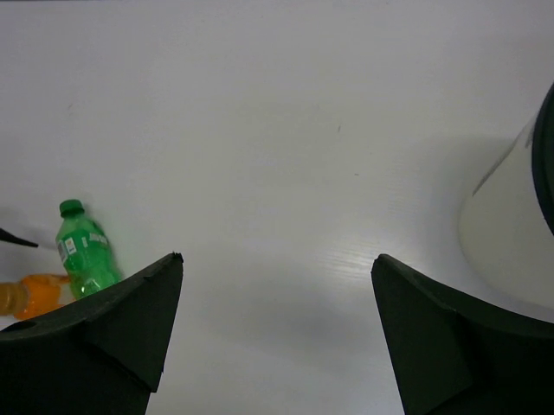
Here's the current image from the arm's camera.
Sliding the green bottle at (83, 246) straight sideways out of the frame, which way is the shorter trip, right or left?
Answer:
Left.
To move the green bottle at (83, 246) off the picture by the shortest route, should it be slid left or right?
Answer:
Left.
